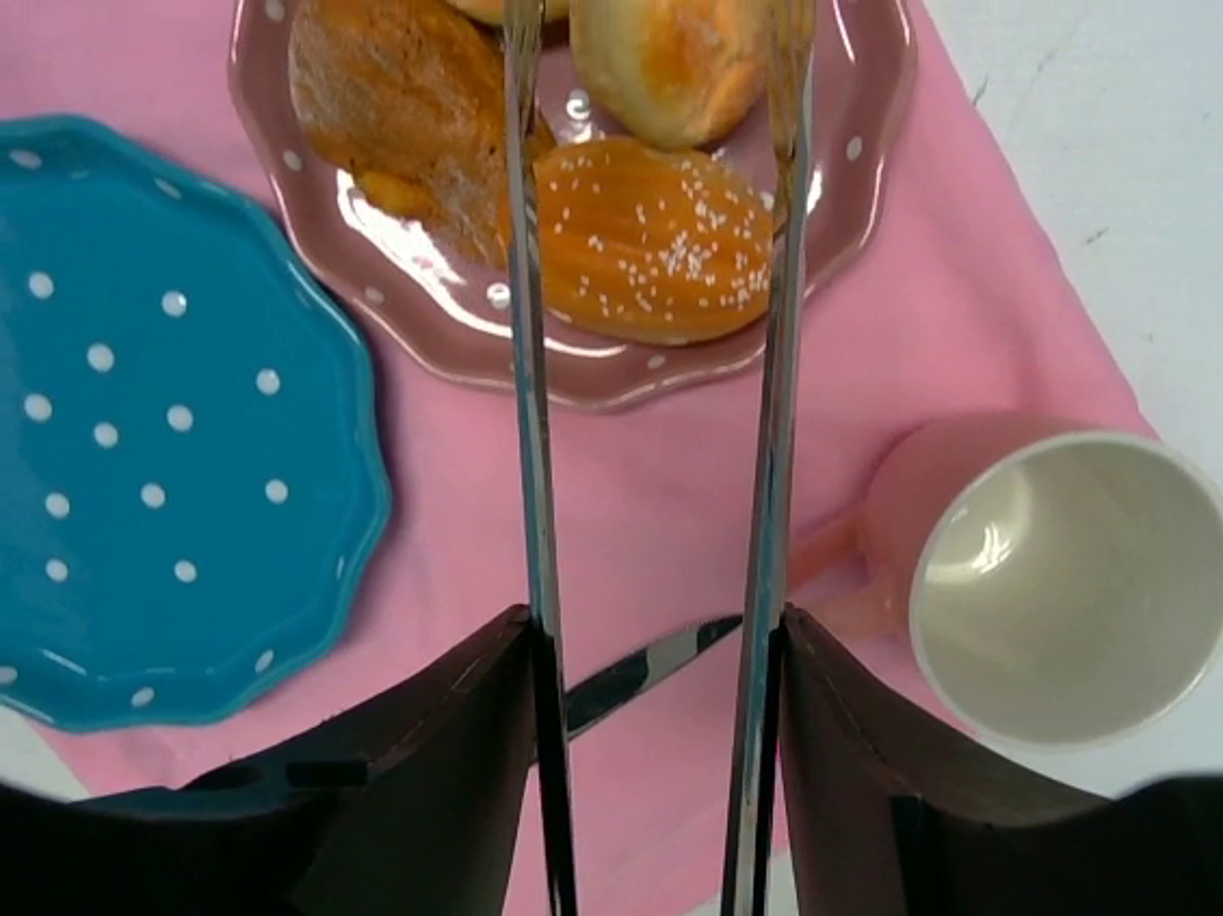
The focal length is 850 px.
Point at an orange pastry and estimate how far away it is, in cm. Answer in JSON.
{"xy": [397, 81], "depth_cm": 23.5}
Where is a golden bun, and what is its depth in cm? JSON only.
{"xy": [676, 66], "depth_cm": 21.2}
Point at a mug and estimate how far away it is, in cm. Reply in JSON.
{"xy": [1050, 557], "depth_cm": 28.4}
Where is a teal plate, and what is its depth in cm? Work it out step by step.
Location: (195, 488)
Opposite edges: (194, 176), (194, 722)
Size in the image = 722 - 176 = 546 px
Physical size ≈ 17.8 cm
Distance = focal length × physical size / size in the image = 850 × 17.8 / 546 = 27.7 cm
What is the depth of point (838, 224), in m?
0.26
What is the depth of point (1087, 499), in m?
0.26
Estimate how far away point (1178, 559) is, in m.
0.22
